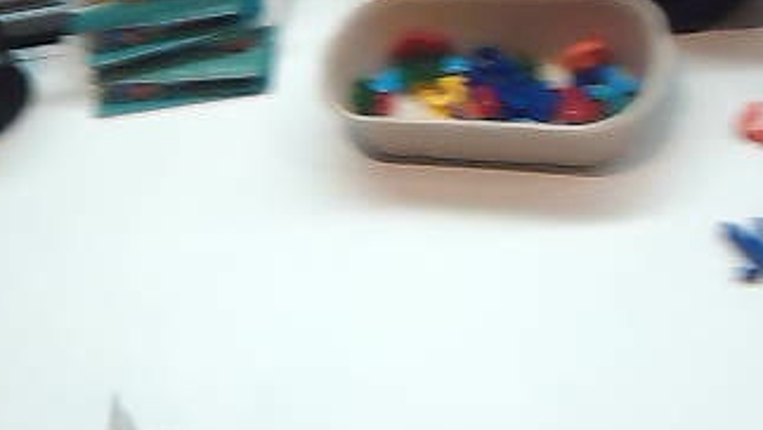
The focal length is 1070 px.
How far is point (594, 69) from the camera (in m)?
0.613
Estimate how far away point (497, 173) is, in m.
0.596
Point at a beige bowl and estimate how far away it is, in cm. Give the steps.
Pixel: (527, 17)
Endpoints: (324, 76), (669, 76)
Size in pixels = 669 − 324 = 345 px
Physical size ≈ 18.9 cm
Distance = focal length × physical size ÷ size in pixels = 1070 × 18.9 ÷ 345 = 58.6 cm
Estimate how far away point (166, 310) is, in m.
0.596
